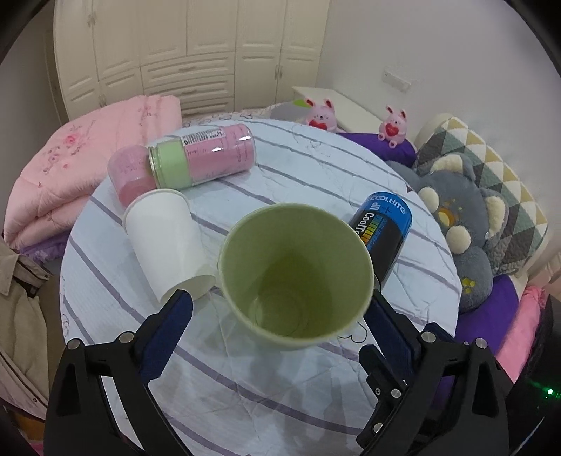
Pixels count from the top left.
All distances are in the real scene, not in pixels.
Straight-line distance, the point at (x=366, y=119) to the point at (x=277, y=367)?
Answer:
54.6 in
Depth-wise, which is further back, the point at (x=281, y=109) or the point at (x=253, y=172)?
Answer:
The point at (x=281, y=109)
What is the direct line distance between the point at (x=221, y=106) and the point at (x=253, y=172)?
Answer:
68.5 in
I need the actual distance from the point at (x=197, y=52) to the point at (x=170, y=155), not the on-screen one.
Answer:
66.8 in
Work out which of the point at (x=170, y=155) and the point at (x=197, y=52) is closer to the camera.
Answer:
The point at (x=170, y=155)
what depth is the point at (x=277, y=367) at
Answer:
5.9 in
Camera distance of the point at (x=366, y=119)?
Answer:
44.6 in
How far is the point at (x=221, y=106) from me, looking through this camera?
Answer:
64.4 in
